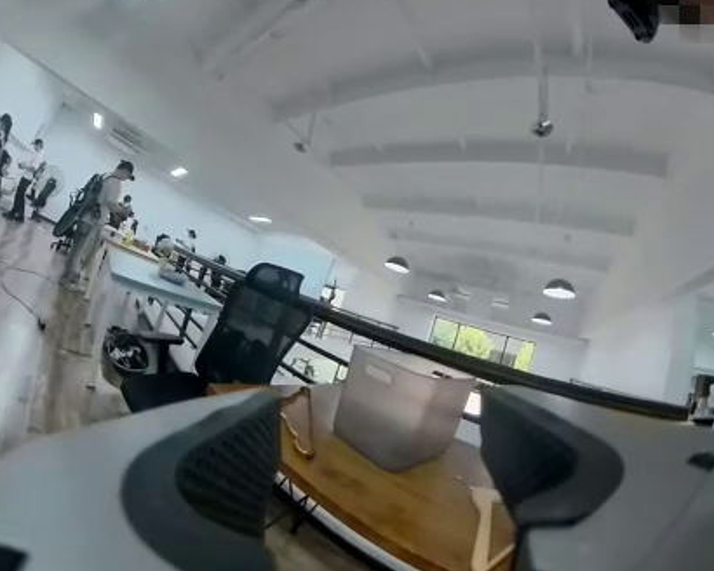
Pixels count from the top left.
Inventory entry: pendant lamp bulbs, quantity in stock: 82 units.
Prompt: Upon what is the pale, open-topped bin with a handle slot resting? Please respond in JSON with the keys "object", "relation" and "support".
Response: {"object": "bin", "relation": "on", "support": "wooden table"}

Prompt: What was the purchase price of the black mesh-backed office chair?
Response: The price of the chair cannot be determined from the photograph.

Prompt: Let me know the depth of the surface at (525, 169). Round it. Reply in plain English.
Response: I'd say 3.0m.

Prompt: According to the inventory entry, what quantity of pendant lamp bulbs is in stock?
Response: 82 units

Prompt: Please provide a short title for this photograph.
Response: Gripper view of a bright workspace

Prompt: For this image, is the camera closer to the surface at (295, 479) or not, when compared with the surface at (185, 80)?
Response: yes

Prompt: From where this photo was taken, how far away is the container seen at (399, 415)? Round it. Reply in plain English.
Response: 0.5m from the camera.

